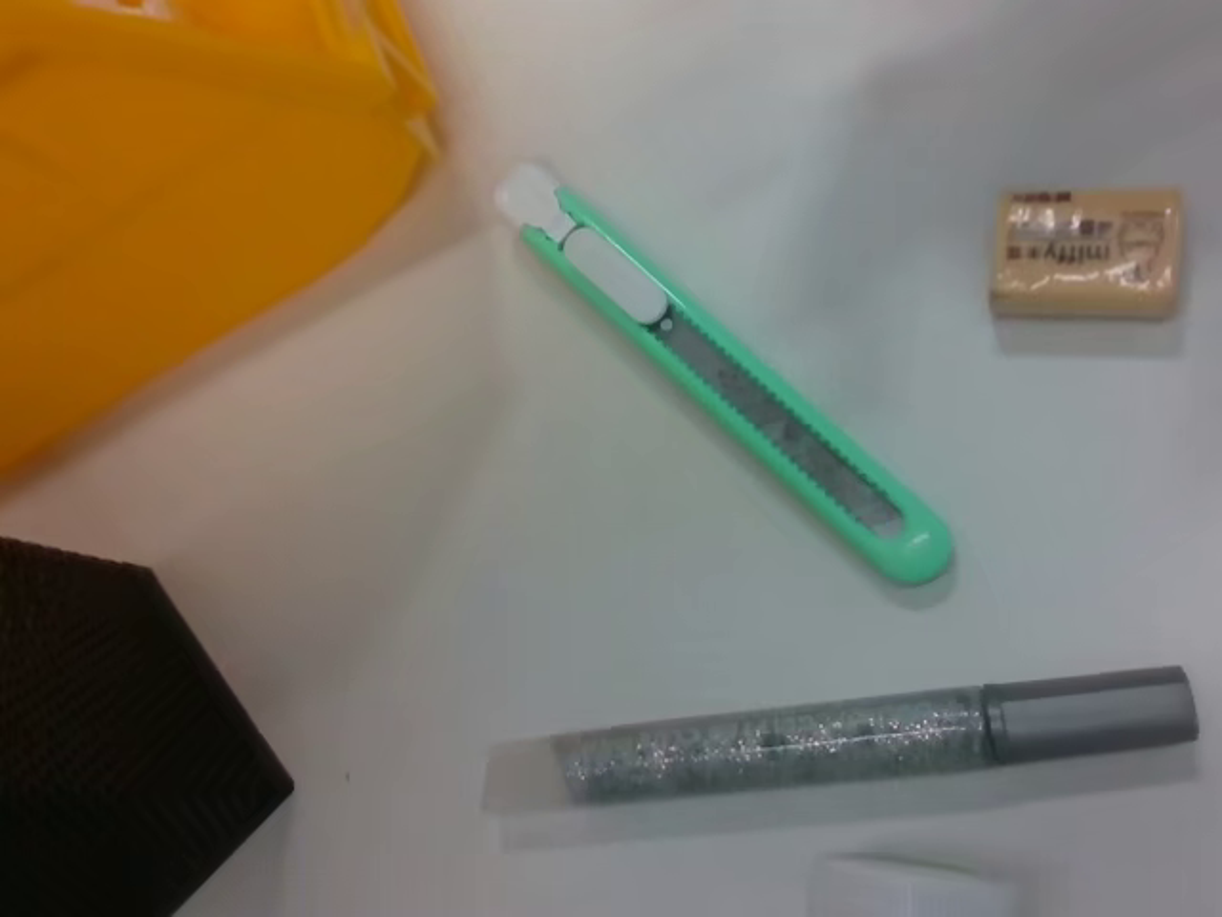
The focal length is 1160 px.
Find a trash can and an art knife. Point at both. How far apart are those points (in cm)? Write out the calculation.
Trash can: at (174, 174), depth ≈ 23.5 cm
Art knife: at (734, 421), depth ≈ 23.6 cm
Gap in the image plane ≈ 12.3 cm
Depth gap = 23.6 − 23.5 = 0.1 cm
Distance = √(gap in the image plane² + depth gap²) = √(12.3² + 0.1²) = 12.3 cm
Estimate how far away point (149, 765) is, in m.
0.226
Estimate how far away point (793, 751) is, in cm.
21.3
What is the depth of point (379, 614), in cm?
26.5
